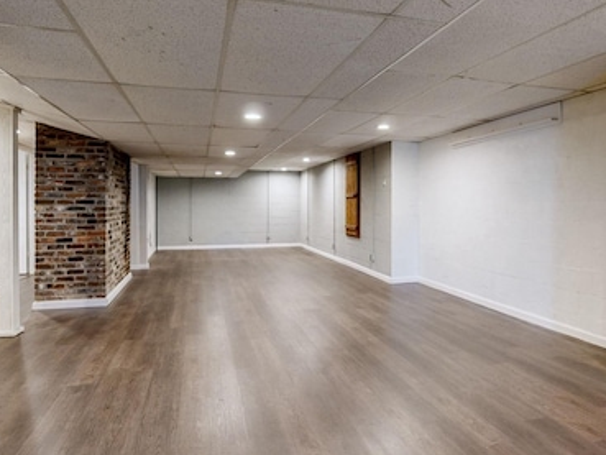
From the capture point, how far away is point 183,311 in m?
4.98

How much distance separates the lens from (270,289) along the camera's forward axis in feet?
20.2

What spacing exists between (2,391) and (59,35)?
8.13ft

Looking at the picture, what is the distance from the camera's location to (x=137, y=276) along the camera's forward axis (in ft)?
24.0

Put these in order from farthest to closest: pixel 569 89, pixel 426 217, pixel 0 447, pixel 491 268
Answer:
pixel 426 217
pixel 491 268
pixel 569 89
pixel 0 447

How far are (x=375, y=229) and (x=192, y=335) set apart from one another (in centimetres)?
405

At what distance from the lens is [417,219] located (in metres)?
6.53

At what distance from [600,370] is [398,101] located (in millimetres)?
2768

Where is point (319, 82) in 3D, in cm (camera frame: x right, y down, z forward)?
(13, -114, 300)

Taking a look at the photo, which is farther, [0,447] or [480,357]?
[480,357]

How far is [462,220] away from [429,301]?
1.21 metres

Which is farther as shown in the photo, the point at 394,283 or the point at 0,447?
the point at 394,283

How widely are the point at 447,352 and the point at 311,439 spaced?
1.80 m

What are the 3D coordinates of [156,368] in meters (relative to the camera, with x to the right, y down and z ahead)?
(-1.18, 1.13, 3.24)

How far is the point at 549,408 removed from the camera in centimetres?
260

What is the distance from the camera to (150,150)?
20.7 feet

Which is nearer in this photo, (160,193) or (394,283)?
(394,283)

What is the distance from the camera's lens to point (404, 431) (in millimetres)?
2370

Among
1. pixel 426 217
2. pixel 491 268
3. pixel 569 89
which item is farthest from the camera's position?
pixel 426 217

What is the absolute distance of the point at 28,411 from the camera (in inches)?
102

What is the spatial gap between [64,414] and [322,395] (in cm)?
166

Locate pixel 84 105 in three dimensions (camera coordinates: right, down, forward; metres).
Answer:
(-2.01, -1.13, 3.55)

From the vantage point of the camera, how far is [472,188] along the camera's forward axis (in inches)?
205
